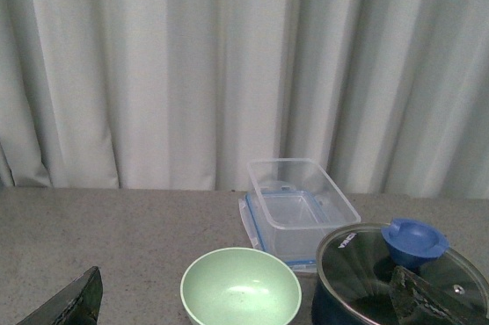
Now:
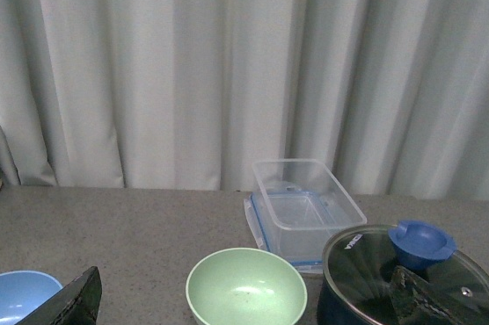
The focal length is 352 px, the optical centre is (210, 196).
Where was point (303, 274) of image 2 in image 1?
[298, 273]
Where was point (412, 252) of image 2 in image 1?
[405, 250]
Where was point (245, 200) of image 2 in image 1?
[240, 200]
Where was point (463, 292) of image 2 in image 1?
[456, 290]
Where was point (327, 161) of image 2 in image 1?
[321, 160]
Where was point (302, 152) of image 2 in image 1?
[297, 152]
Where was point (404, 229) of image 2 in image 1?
[396, 228]
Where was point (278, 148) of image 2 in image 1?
[272, 147]
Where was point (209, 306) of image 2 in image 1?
[204, 306]
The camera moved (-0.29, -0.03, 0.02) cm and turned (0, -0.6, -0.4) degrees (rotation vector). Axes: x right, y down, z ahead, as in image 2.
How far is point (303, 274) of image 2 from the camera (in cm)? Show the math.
Same point in image 1: (298, 273)
Lens distortion: small
With the camera's turn undone = (298, 273) rotated by (0, 0.6, 0.4) degrees = (301, 274)
Disparity in x = 301 - 303 = -2 px, too small to triangulate
Depth by eye ≈ 48.9 cm
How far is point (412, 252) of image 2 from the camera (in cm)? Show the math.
Same point in image 1: (405, 250)
Lens distortion: small
With the camera's turn undone = (405, 250) rotated by (0, 0.6, 0.4) degrees = (409, 252)
Disparity in x = 409 - 412 = -3 px, too small to triangulate
Depth by eye ≈ 32.8 cm
